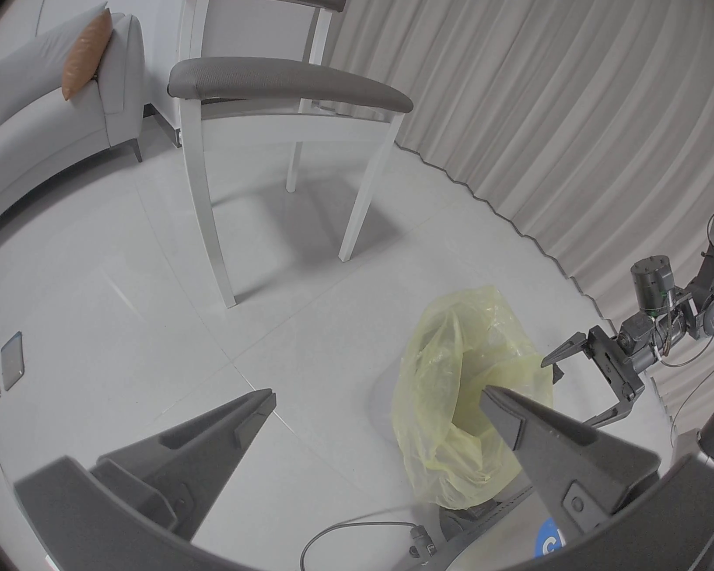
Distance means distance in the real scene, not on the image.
d(pixel (411, 285), pixel (547, 243)) = 1095mm
pixel (547, 243) depth from viewpoint = 1085mm
real distance pixel (293, 426) to pixel (491, 113) = 1611mm
true distance pixel (542, 195) to pixel (237, 305) = 1530mm
closer one (pixel (293, 426), pixel (411, 285)) = pixel (293, 426)
farther-by pixel (542, 195) vs pixel (345, 375) = 519mm
pixel (237, 305) depth from viewpoint = 495mm
depth to pixel (491, 113) = 934mm
